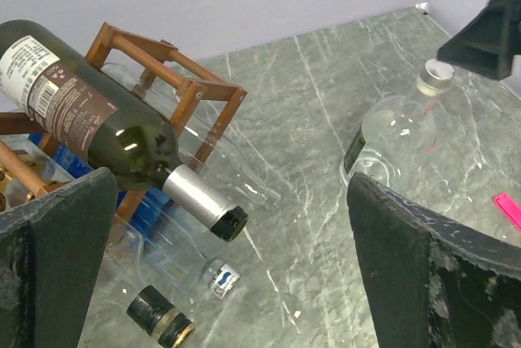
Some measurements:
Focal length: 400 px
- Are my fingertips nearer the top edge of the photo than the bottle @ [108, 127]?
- No.
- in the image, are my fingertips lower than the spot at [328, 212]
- No.
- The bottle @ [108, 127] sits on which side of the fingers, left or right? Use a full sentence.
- To grasp the bottle @ [108, 127], the jaws have to slide left.
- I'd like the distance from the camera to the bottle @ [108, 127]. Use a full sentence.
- The bottle @ [108, 127] lies at roughly 312 mm from the camera.
